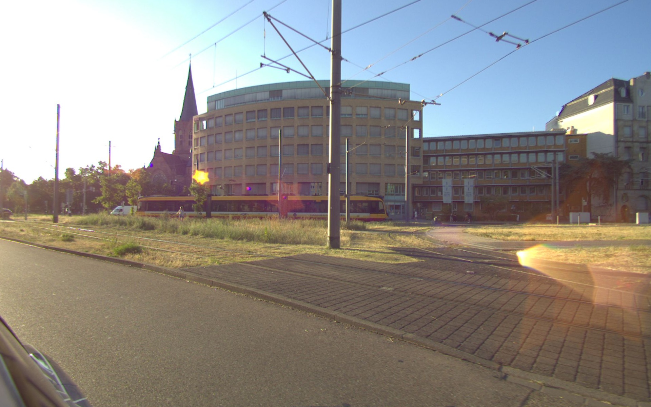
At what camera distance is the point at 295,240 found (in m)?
15.2

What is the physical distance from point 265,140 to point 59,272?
59.6 metres

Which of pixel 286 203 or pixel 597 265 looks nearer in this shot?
pixel 597 265

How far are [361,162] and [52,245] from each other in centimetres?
5475

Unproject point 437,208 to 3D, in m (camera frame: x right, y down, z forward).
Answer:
(24.28, 1.21, 70.11)

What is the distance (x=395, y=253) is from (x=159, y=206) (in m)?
48.9

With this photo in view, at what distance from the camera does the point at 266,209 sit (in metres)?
43.8

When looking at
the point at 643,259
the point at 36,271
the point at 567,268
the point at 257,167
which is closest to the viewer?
the point at 36,271

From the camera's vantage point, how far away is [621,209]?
187ft

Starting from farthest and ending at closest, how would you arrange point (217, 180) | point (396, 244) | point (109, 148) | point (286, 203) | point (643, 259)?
point (217, 180)
point (109, 148)
point (286, 203)
point (396, 244)
point (643, 259)

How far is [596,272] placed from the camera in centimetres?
786

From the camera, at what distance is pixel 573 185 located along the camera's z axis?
63.1m

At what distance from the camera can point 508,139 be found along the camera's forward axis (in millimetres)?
66600

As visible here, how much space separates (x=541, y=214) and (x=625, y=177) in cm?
1483

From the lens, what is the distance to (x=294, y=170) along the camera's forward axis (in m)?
64.1

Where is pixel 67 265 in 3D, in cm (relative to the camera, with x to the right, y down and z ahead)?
(-652, 157, 872)

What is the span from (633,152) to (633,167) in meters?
2.48

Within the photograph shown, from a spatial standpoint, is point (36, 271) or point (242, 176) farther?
point (242, 176)

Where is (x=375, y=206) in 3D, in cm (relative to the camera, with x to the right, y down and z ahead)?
(698, 48, 4305)

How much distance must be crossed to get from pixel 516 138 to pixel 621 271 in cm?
6708

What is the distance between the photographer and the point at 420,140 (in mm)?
65887

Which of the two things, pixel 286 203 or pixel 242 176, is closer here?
pixel 286 203

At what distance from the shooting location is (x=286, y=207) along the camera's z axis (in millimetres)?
43141
